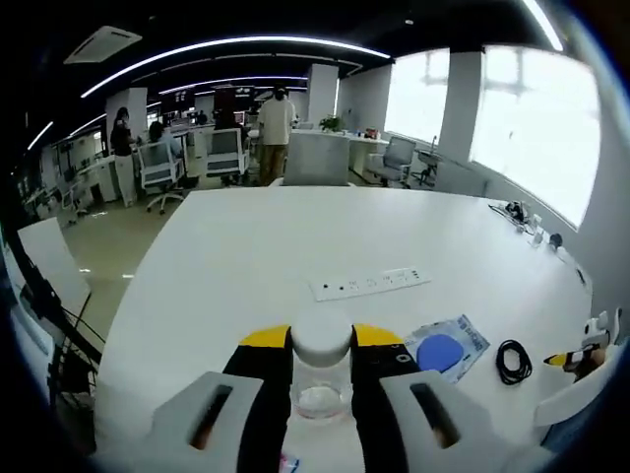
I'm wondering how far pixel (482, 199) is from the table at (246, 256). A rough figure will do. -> ~157 cm
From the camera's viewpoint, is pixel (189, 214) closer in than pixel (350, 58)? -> yes
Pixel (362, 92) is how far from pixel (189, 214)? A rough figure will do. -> ~577 cm
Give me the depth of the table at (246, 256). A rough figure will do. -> ~48 cm
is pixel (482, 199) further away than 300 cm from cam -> no
